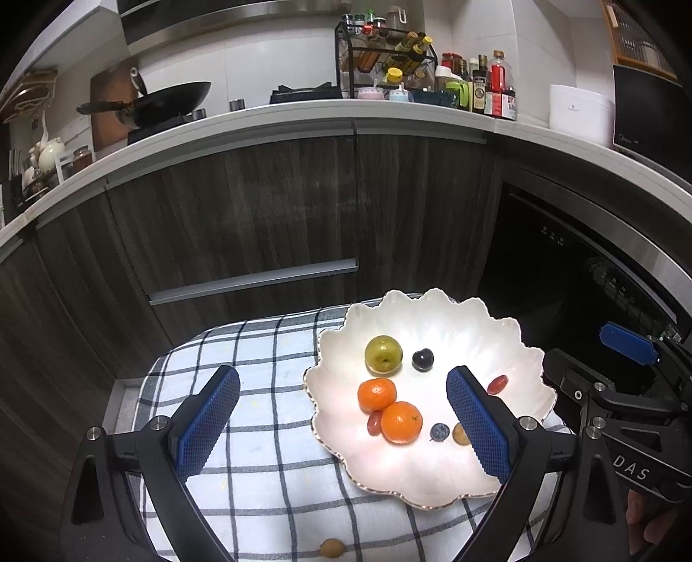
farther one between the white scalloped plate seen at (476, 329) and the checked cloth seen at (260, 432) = white scalloped plate
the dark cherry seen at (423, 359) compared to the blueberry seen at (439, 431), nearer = blueberry
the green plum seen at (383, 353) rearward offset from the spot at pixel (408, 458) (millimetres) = 72
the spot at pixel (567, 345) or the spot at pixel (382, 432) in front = spot at pixel (382, 432)
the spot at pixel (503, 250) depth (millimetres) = 635
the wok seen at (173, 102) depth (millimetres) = 479
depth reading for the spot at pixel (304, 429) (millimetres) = 282
